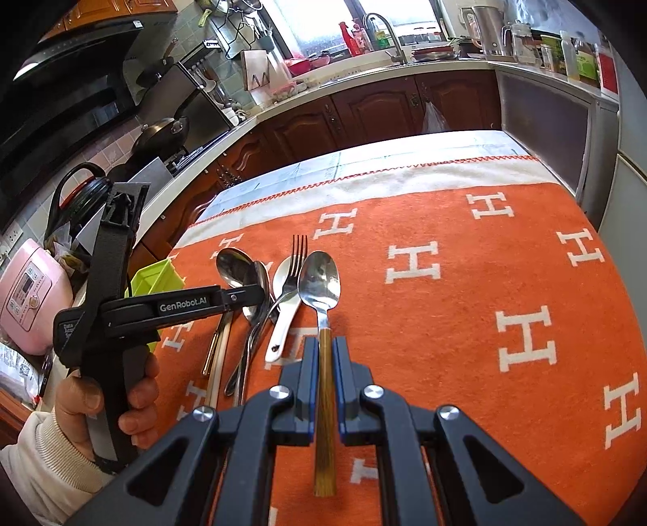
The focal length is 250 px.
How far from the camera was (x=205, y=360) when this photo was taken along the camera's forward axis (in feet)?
0.719

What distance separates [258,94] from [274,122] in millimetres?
320

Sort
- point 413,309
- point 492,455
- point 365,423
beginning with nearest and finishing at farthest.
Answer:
1. point 492,455
2. point 365,423
3. point 413,309

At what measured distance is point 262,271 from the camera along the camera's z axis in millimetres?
239

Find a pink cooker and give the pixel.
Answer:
(28, 295)

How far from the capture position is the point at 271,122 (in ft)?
3.141

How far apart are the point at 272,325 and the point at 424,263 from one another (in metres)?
0.143

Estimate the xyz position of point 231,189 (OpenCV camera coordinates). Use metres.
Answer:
(-0.231, -0.221, 0.556)

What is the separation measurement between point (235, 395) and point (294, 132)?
1.118 metres

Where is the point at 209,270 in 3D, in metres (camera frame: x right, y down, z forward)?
(-0.163, -0.011, 0.325)

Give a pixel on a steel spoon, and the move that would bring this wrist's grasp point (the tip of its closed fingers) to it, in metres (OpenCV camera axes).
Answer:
(320, 283), offset (-0.004, -0.033, 0.030)

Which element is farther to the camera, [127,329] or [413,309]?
[413,309]

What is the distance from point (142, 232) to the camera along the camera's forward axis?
44.9 centimetres

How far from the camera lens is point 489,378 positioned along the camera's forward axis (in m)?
0.120

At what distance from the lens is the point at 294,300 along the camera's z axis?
0.708 ft

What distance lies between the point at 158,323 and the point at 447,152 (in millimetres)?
406

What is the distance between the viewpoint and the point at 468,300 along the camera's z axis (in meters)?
0.160

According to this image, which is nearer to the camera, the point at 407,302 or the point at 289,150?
the point at 407,302

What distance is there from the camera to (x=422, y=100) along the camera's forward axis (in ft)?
2.530
